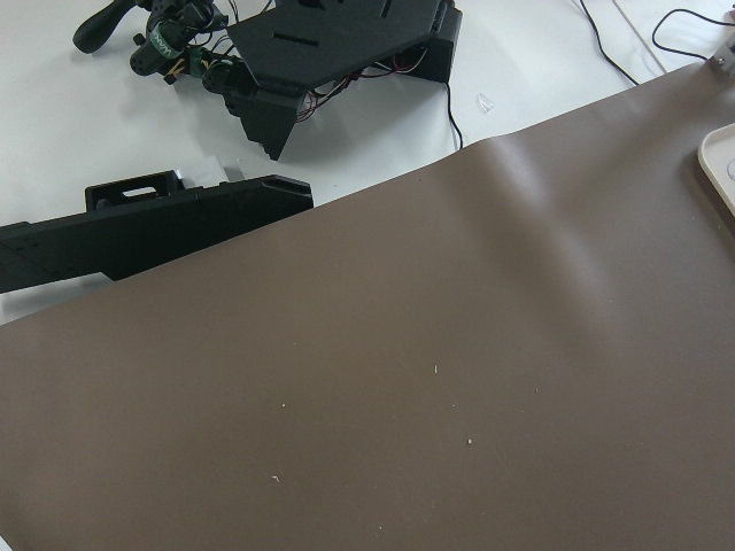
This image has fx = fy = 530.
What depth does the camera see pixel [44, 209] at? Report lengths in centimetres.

Approximately 66.0 cm

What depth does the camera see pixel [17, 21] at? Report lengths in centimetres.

Approximately 75.2 cm

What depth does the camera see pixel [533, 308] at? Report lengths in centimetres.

Approximately 53.3 cm

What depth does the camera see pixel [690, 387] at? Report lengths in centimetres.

Approximately 51.2 cm

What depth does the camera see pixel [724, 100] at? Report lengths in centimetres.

Approximately 62.0 cm

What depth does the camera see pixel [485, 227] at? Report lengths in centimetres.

Approximately 55.9 cm

